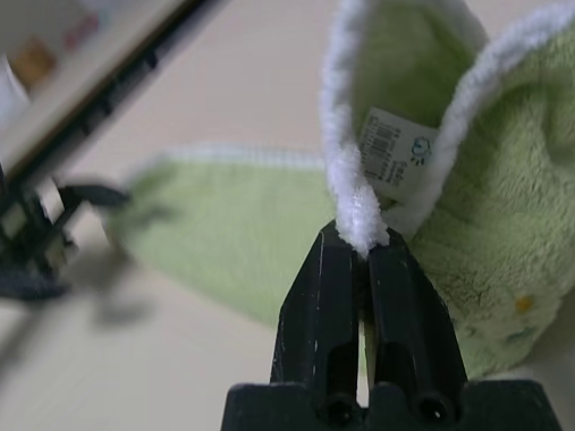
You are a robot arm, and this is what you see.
Estimate the camera's range to the small white tag at (392, 154). Round it. Tell me briefly.
I'd estimate 15 centimeters.
The spot at pixel (162, 151): how much farther than the spot at pixel (426, 44)? Round it. Tell me briefly.
I'd say 40 centimeters.
Give me the range from the camera to the spot at pixel (516, 171). Round it. Tell me briefly.
The camera is 14 centimeters from the spot at pixel (516, 171).
How far from the camera would you say the spot at pixel (497, 129) is? Round it. Tell me briefly.
The spot at pixel (497, 129) sits about 14 centimeters away.
Determine the distance from the small white tag at (392, 154) to the spot at pixel (82, 172). Round it. Tell me briefly.
Close to 62 centimeters.
What is the direct line distance between the spot at pixel (162, 151) and the spot at pixel (516, 171)? Round it. Tell me briefly.
Roughly 46 centimeters in a straight line.
Depth to the spot at pixel (83, 328), please. Round it. Tell me briefly.
The spot at pixel (83, 328) sits about 38 centimeters away.
